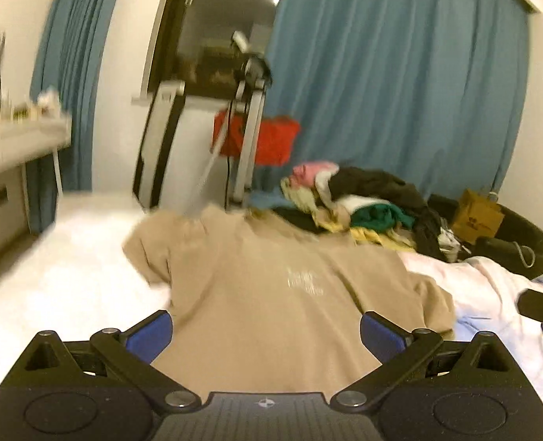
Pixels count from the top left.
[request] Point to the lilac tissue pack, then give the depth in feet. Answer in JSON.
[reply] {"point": null, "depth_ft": null}
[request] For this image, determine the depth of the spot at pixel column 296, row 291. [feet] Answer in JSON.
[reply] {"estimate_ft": 1.3}
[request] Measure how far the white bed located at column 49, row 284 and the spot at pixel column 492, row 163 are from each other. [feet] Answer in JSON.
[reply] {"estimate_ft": 7.3}
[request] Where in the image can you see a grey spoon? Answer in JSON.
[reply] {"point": null}
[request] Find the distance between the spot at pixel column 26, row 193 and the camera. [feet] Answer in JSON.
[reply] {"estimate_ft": 4.4}
